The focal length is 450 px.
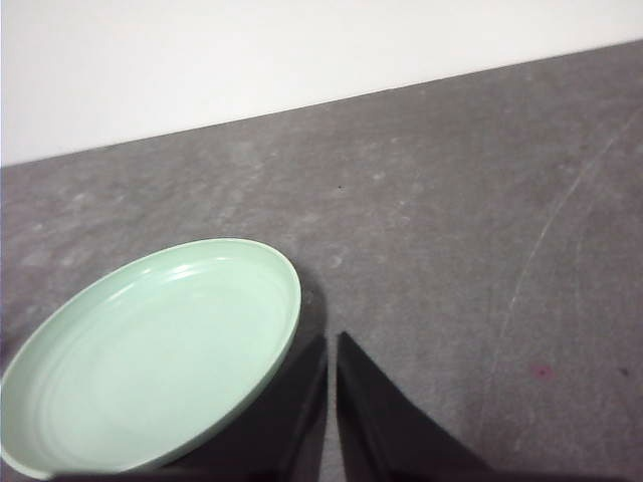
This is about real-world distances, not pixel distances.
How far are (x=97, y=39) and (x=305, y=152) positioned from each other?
387mm

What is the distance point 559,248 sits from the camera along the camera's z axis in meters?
0.309

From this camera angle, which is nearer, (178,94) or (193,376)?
(193,376)

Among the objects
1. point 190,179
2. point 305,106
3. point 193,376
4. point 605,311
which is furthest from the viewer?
point 305,106

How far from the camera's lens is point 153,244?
0.452 meters

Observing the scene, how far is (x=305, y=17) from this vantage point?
63.5 cm

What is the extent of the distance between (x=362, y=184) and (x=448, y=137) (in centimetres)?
12.1

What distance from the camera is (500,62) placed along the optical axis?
645mm

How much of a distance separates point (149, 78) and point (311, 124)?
278mm

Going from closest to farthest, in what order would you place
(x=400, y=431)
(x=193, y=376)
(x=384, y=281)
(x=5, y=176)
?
(x=400, y=431) < (x=193, y=376) < (x=384, y=281) < (x=5, y=176)

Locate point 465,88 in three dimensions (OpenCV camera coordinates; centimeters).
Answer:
(18.2, -20.2, 60.8)

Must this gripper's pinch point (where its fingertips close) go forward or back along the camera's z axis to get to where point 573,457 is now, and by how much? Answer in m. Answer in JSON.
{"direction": "forward", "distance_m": 0.074}

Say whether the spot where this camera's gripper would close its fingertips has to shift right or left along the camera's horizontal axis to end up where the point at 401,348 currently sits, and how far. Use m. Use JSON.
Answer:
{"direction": "right", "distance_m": 0.042}

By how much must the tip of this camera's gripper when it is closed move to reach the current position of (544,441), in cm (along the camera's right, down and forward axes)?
(9.6, 6.2, 8.2)

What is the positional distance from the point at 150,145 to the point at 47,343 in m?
0.475

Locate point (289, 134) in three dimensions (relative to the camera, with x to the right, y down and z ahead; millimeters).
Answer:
(-55, -146, 626)

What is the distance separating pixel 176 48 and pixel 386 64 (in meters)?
0.311

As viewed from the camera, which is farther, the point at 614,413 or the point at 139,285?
the point at 139,285

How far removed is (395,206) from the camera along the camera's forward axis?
1.329 feet

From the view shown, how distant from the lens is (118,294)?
14.34 inches

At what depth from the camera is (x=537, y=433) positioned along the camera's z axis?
0.209m

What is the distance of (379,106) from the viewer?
2.068 feet

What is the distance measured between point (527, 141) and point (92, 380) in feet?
1.394

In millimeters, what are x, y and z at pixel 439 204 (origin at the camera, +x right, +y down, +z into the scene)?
(95, -30, 391)

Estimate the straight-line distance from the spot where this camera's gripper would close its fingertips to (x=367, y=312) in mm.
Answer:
181

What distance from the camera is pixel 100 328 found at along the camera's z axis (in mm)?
343

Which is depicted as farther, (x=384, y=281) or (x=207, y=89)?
(x=207, y=89)
